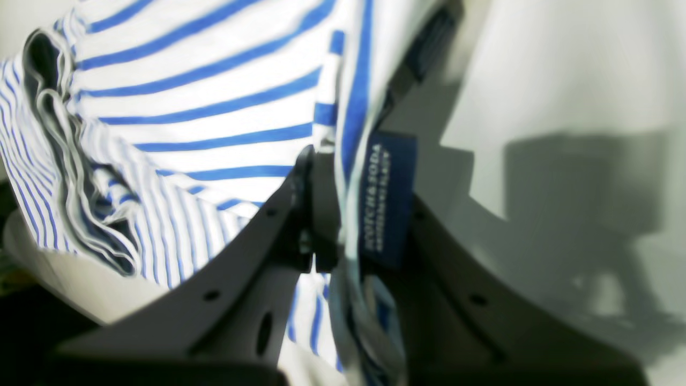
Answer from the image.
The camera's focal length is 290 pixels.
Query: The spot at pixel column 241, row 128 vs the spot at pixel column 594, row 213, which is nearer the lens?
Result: spot at pixel column 594, row 213
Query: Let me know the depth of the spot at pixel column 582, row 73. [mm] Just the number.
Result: 102
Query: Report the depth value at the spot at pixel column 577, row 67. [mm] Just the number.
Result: 102
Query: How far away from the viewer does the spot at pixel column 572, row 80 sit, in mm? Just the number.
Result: 104
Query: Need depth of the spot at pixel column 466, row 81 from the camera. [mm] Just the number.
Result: 118
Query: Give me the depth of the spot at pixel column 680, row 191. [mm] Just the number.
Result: 98
